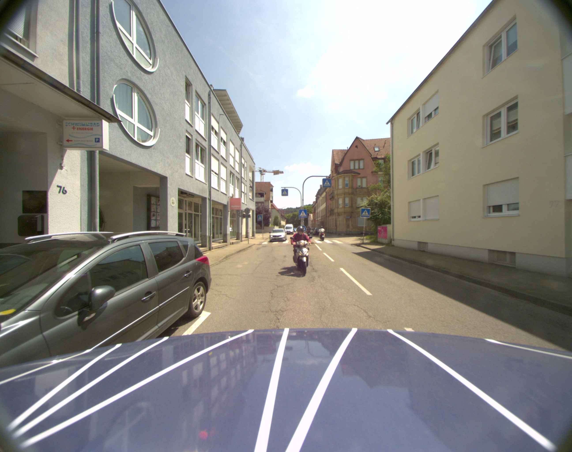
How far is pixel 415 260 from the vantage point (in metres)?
10.0

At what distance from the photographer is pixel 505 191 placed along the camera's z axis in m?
7.24

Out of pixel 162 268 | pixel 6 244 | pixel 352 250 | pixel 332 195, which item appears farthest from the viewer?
pixel 332 195

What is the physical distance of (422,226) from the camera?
465 inches

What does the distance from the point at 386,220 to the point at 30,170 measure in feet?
62.3

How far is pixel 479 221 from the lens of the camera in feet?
26.7

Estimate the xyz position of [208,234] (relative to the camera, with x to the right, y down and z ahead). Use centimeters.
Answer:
(-503, 37, 1286)

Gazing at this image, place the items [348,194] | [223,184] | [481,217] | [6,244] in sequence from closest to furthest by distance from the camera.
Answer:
[6,244] → [481,217] → [223,184] → [348,194]

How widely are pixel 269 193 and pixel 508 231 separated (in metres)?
56.4

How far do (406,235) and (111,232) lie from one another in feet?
54.1

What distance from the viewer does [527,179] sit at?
645 cm

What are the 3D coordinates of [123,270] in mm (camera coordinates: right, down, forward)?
(-1834, 472, 2255)

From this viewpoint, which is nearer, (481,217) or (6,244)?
(6,244)

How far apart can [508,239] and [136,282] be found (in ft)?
34.7

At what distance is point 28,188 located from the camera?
4.28m

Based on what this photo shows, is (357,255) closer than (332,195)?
Yes

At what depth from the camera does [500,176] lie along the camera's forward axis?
7.28 m

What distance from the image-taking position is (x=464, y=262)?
29.2ft

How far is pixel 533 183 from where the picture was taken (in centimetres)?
626

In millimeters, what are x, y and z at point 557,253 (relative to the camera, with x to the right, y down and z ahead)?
(7682, 718, 5717)

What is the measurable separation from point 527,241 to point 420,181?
21.2ft

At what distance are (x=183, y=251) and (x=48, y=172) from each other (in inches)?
151
